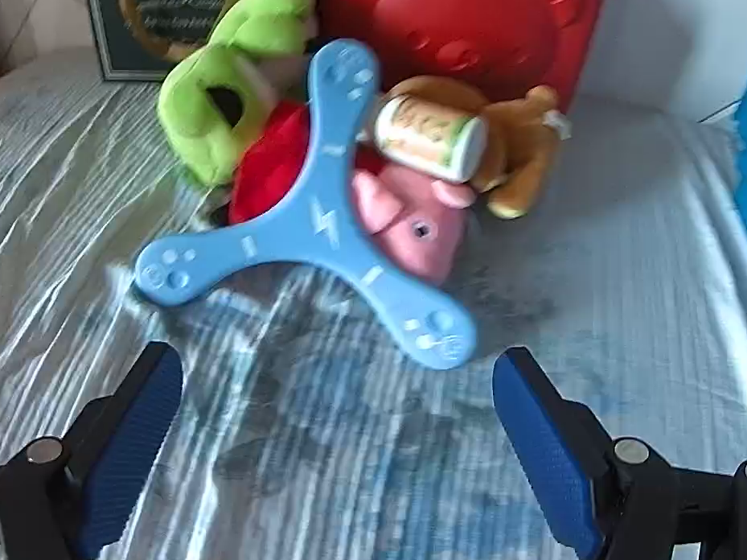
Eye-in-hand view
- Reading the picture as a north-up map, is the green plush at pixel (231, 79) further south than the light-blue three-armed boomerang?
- No
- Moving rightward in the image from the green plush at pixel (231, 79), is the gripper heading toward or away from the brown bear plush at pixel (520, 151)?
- Toward
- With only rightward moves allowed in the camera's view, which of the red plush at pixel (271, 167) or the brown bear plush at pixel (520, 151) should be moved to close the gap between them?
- The red plush
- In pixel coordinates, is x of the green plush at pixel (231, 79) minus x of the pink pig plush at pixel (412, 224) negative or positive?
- Negative
